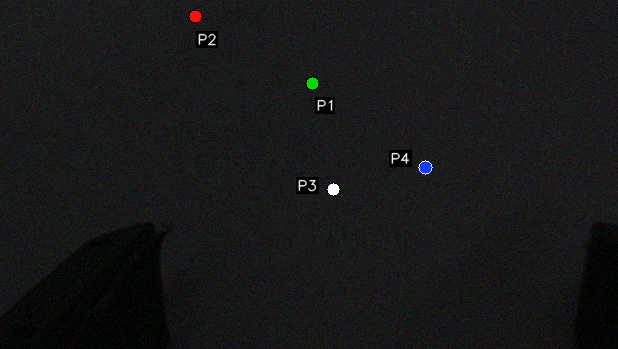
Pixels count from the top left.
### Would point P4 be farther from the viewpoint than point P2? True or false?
false

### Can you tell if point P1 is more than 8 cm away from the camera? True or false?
true

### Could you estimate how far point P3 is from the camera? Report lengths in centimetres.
13.6 cm

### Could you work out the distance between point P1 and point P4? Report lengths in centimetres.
4.0 cm

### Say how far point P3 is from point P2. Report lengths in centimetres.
7.5 cm

